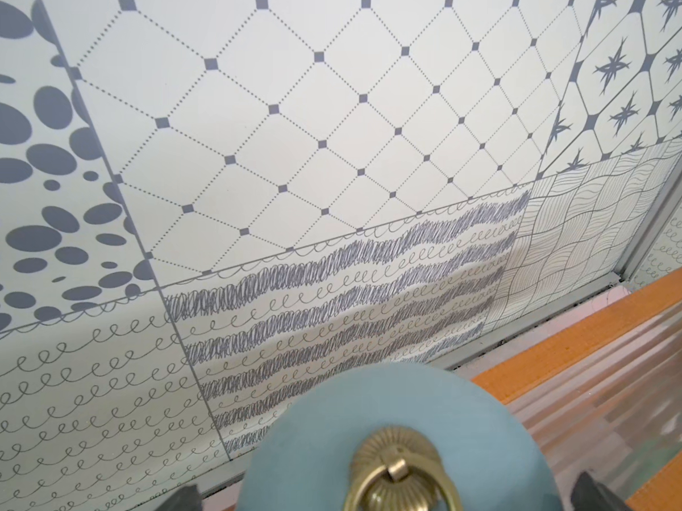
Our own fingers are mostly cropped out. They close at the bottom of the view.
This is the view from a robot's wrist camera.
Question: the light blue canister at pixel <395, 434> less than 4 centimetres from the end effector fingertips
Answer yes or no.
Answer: yes

